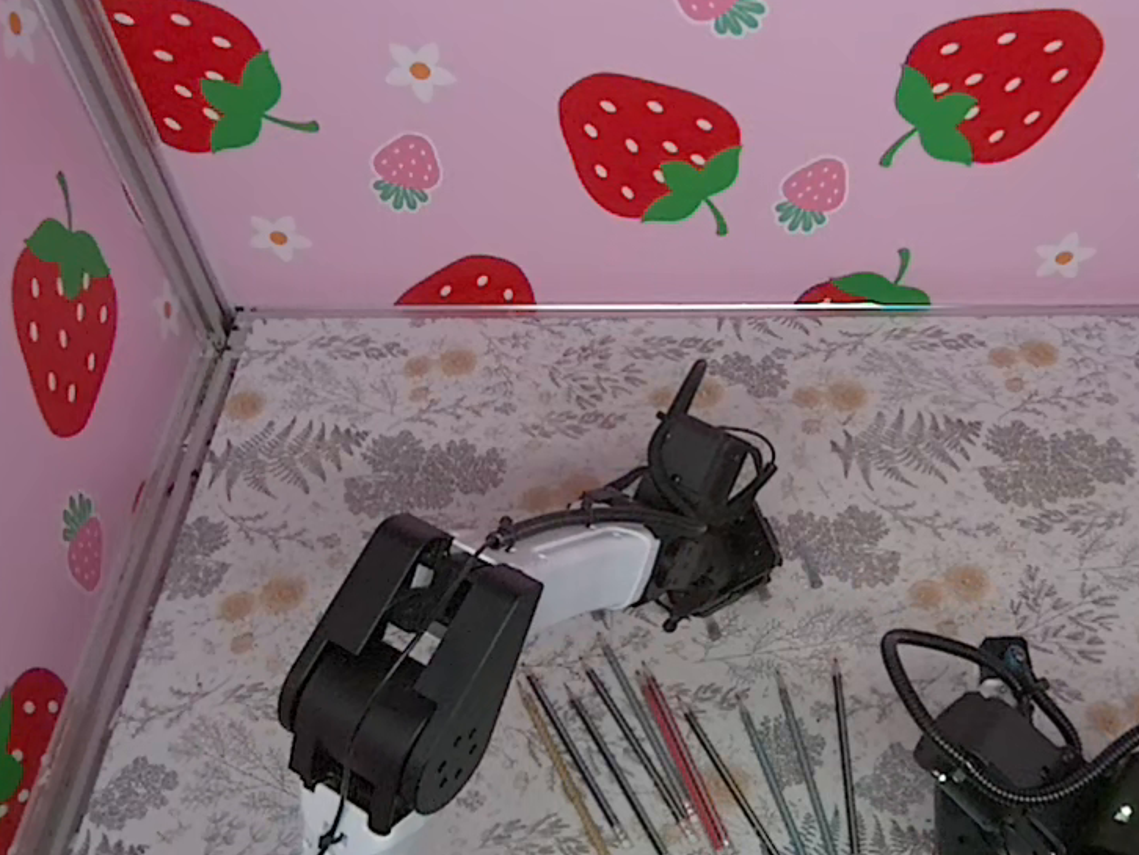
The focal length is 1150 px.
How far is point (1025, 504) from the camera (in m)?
1.087
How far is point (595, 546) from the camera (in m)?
0.695
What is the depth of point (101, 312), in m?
1.066
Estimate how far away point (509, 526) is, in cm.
62.3
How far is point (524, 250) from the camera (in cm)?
122.2
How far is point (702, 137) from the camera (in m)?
1.114
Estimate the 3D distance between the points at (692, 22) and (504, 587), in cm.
63.1
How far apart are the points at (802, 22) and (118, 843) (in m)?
0.876
